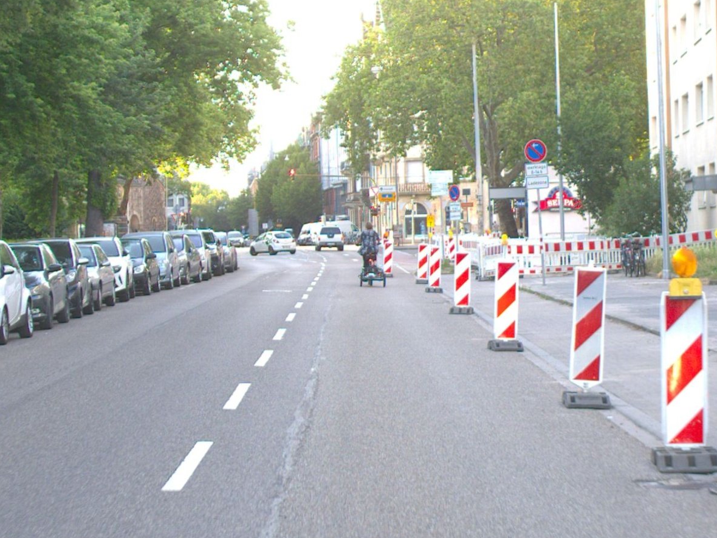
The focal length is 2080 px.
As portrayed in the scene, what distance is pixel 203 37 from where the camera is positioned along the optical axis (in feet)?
259

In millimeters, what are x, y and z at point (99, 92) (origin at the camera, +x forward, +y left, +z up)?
(57113, 7104, 4804)

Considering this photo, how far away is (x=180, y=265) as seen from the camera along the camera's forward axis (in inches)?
2233

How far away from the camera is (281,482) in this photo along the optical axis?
13039mm

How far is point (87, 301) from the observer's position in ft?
123

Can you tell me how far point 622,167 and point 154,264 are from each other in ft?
92.0

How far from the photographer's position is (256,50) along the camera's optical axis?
3100 inches

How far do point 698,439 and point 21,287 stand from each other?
1785 centimetres

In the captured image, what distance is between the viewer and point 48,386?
20.2 meters

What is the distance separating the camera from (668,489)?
42.7ft

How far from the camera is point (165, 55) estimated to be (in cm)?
6784

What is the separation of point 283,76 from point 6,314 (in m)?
49.5

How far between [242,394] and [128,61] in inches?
1553

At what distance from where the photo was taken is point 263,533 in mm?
10948

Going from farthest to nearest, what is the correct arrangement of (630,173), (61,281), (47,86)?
(630,173), (47,86), (61,281)

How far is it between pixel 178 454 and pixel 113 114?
141 ft

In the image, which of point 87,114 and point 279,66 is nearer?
point 87,114

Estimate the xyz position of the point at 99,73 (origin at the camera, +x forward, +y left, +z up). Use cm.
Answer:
(5624, 700, 522)

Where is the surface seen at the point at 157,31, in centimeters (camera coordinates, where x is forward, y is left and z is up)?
(6867, 661, 778)

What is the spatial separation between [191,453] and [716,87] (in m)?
58.1

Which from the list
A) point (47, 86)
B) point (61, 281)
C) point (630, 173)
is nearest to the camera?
point (61, 281)

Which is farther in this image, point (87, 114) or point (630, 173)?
point (630, 173)
